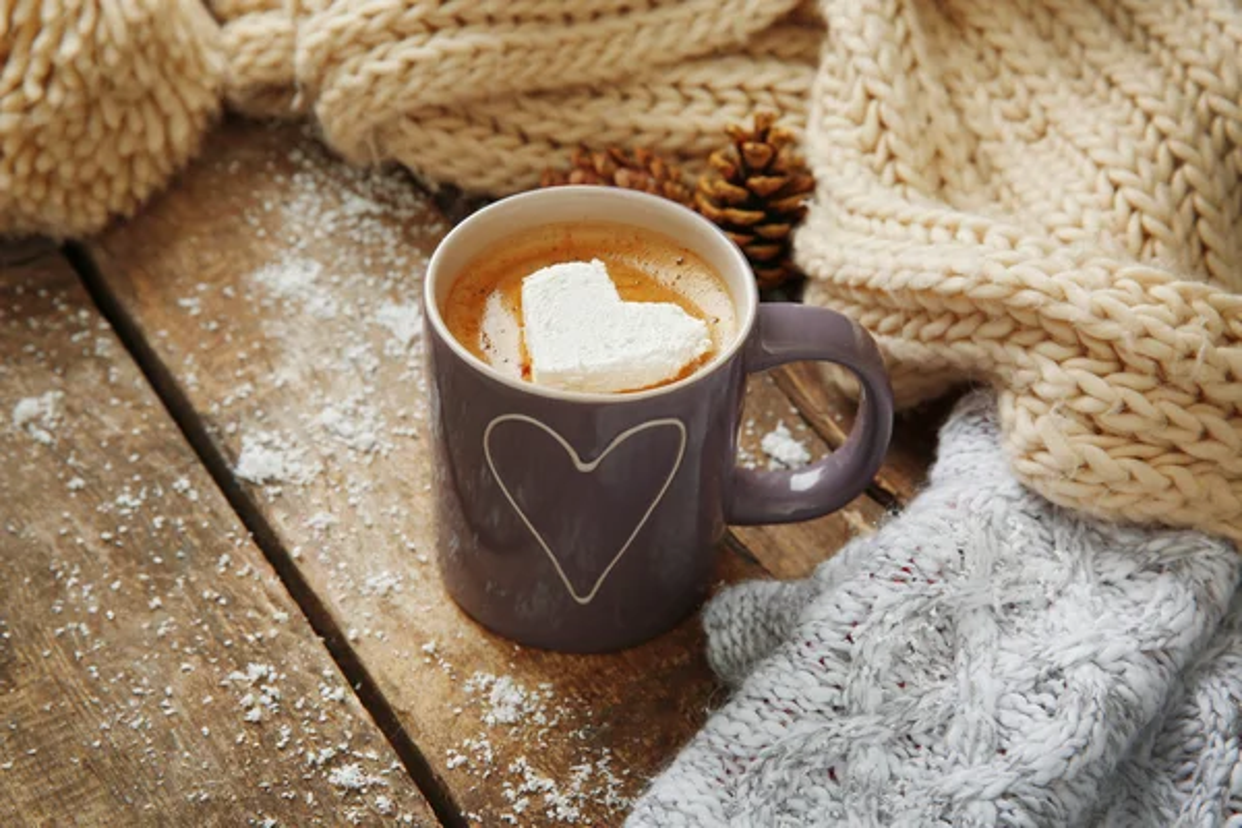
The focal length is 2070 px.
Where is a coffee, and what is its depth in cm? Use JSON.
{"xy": [582, 243], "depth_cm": 54.6}
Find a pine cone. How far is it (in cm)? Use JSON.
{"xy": [758, 195], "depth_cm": 60.8}
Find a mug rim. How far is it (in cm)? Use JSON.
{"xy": [597, 193], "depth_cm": 54.0}
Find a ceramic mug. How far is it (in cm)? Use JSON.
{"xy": [619, 460], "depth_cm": 50.1}
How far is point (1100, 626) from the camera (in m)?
0.508
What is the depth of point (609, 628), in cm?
54.5
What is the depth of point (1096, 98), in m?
0.593
